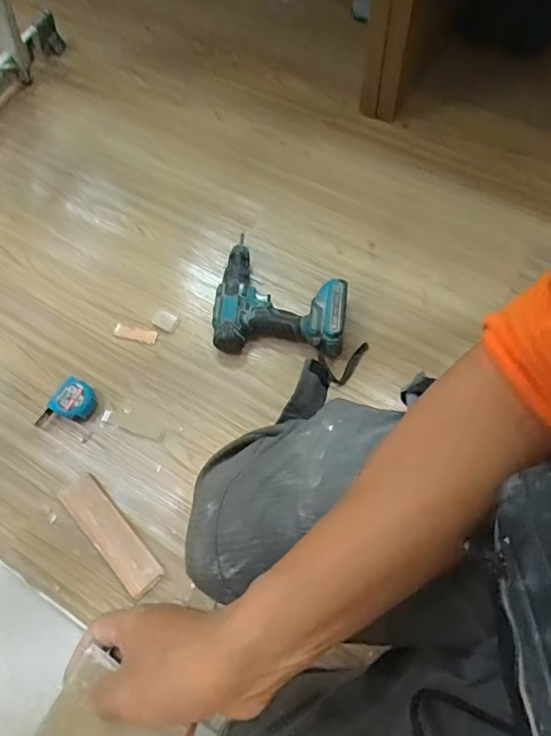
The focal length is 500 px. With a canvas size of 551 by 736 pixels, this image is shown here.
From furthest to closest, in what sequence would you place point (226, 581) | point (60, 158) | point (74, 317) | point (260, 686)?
1. point (60, 158)
2. point (74, 317)
3. point (226, 581)
4. point (260, 686)

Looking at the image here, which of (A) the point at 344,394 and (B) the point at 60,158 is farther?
(B) the point at 60,158

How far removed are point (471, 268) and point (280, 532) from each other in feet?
2.272

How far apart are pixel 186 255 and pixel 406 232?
400 millimetres

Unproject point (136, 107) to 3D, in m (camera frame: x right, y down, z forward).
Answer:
(-0.296, -0.553, 1.070)

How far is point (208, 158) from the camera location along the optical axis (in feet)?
3.319

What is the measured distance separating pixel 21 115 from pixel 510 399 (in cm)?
116.8

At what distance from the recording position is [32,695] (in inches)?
17.29

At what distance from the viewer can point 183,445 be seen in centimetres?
77.3

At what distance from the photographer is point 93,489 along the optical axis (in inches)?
29.09

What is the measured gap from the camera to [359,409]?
388 millimetres

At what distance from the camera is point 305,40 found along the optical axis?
39.89 inches

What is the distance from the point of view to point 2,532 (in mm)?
735

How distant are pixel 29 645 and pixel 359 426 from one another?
17.29 inches

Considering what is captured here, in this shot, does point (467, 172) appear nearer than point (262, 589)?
No

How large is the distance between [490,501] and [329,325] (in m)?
0.500

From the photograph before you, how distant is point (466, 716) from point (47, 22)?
1.400 m

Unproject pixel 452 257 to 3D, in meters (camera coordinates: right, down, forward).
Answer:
(0.309, -0.193, 0.880)

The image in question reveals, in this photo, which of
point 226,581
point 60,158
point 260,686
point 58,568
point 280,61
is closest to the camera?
point 260,686

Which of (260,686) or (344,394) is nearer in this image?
(260,686)

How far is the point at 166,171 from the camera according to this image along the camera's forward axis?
0.988 m

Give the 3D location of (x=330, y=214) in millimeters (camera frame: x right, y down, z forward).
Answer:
(102, -286, 938)

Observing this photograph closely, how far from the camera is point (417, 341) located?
826 mm
